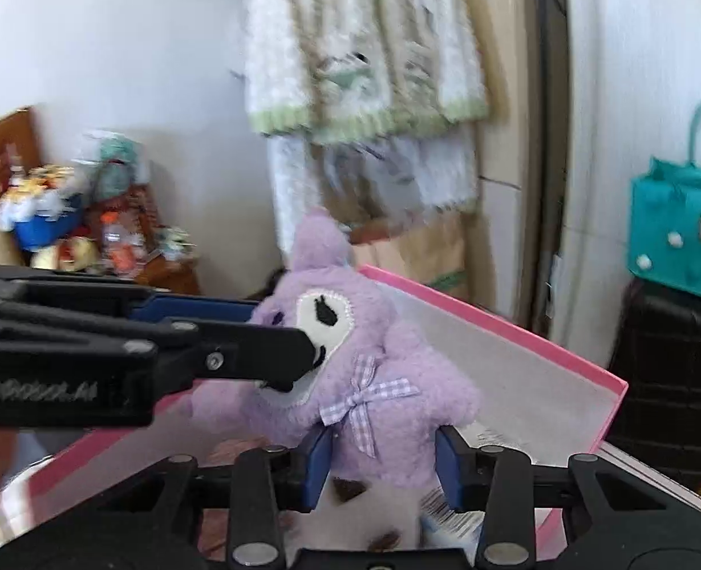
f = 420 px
From the viewpoint of this photo, the pink box at (503,326) is 239 millimeters away.
The camera's distance to the checked bow at (364,403) comes out to 139 millimeters.
Out of the spot at (335,17) and the spot at (302,367), closest to the camera is the spot at (302,367).
Subtracting the depth of the spot at (519,347) from that of the spot at (494,174) gives 894 millimeters.
The camera is separated from the spot at (401,250) by 1076 millimeters.
The z-distance from the camera to the spot at (298,104) is 778 millimeters.
The checked bow at (364,403) and the pink box at (503,326) are 133 millimeters apart.
The camera sees the spot at (271,195) at a depth of 1529 millimeters.
